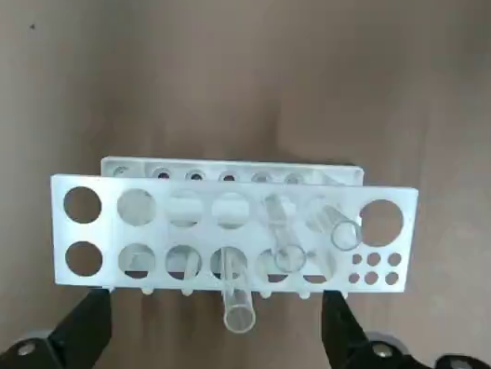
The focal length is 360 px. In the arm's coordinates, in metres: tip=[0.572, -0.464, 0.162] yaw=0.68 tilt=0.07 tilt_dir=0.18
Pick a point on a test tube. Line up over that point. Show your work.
Test tube: pixel (232, 280)
Spot straight below the gripper: (219, 245)
Offset right in the picture ≈ 0.008 m
Offset up in the picture ≈ -0.018 m
Picture right, in the arm's axes = (cos(yaw), sin(yaw)) = (cos(0.68), sin(0.68)) = (0.778, 0.629)
Picture up, in the arm's axes = (-sin(yaw), cos(yaw)) = (-0.629, 0.778)
Move = offset right · picture right + offset up · picture up = 0.008 · (0.778, 0.629) + (-0.018) · (-0.629, 0.778) = (0.018, -0.009) m
Goal = tip + move = (0.572, -0.464) + (0.018, -0.009) = (0.590, -0.473) m
Length of the move = √(0.018² + (-0.009)²) = 0.02012 m
Lined up to begin with (within 0.02 m)? 0.02012 ≥ 0.02, so no
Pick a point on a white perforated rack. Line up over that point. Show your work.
White perforated rack: pixel (175, 229)
Spot straight below the gripper: (219, 245)
Offset right in the picture ≈ -0.026 m
Offset up in the picture ≈ 0.011 m
Picture right, in the arm's axes = (cos(yaw), sin(yaw)) = (cos(0.68), sin(0.68)) = (0.778, 0.629)
Picture up, in the arm's axes = (-sin(yaw), cos(yaw)) = (-0.629, 0.778)
Move = offset right · picture right + offset up · picture up = -0.026 · (0.778, 0.629) + 0.011 · (-0.629, 0.778) = (-0.027, -0.008) m
Goal = tip + move = (0.572, -0.464) + (-0.027, -0.008) = (0.545, -0.472) m
Length of the move = √((-0.027)² + (-0.008)²) = 0.028 m
Lined up to begin with (within 0.02 m)? 0.028 ≥ 0.02, so no
